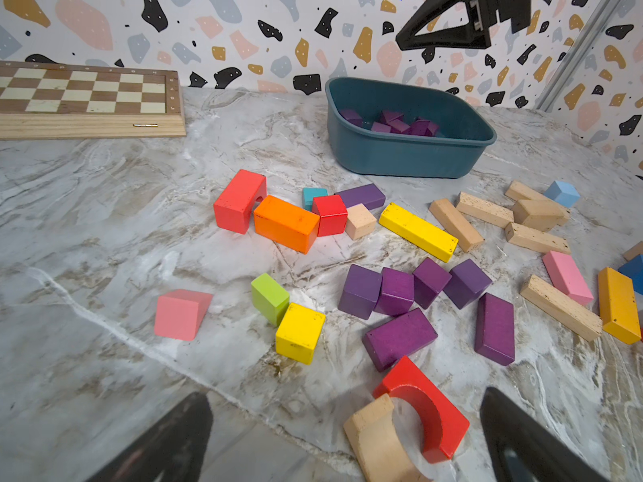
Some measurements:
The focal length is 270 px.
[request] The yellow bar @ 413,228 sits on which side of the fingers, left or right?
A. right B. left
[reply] A. right
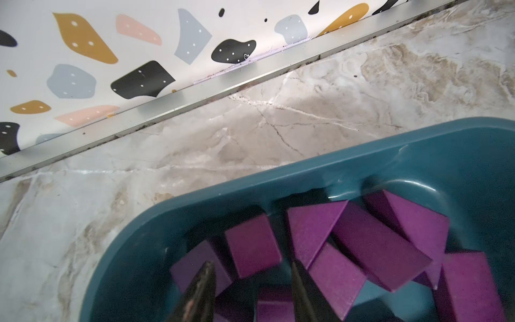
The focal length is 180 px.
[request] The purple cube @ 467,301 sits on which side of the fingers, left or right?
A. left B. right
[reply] B. right
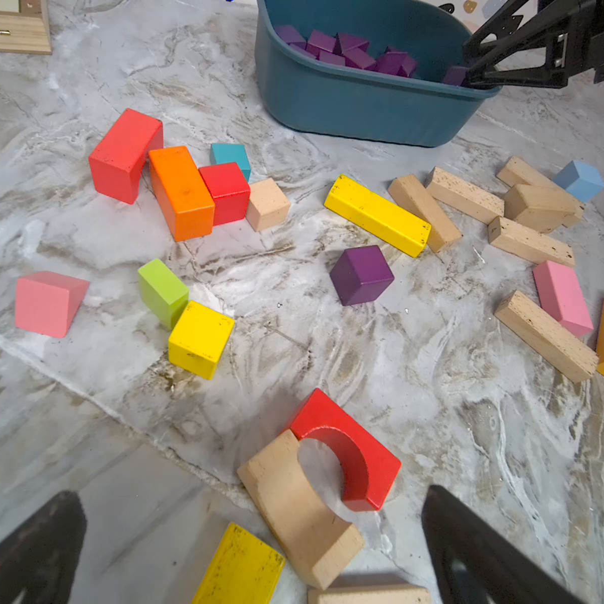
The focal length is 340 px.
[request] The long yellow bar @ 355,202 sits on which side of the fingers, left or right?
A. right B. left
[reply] A. right
